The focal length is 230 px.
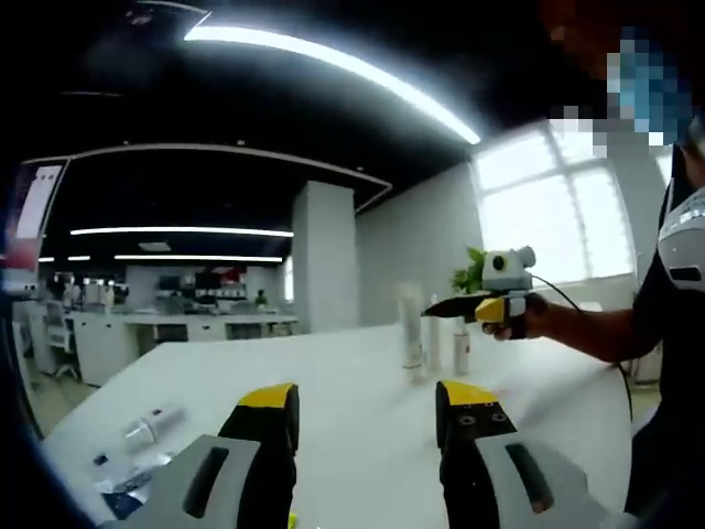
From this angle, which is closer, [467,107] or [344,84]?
[344,84]

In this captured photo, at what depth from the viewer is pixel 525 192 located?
1.962 meters

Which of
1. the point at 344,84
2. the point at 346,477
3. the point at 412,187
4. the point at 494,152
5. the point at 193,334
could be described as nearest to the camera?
the point at 346,477

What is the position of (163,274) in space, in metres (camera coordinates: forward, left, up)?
(3.743, 4.416, 0.085)

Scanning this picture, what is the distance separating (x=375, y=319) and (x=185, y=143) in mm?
3816

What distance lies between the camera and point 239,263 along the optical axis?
4646 mm

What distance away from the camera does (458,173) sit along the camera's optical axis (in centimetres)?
264.7

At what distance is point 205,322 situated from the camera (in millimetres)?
1841

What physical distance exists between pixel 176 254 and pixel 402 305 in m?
5.517

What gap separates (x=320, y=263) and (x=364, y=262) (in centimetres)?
144.7

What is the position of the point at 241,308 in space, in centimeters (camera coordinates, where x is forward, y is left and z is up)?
(408.8, 237.5, -56.9)

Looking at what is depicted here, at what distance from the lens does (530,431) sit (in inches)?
6.59

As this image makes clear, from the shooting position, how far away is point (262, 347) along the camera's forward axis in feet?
2.561

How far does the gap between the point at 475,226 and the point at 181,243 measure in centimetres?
554.9

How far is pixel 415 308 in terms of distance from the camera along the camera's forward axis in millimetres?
417

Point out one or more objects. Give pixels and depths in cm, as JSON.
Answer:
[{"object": "tall tube", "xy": [411, 331], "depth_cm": 40.5}, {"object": "white table", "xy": [331, 375], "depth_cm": 48.0}]

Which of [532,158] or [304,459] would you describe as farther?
[532,158]

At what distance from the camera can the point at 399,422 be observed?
0.259 meters
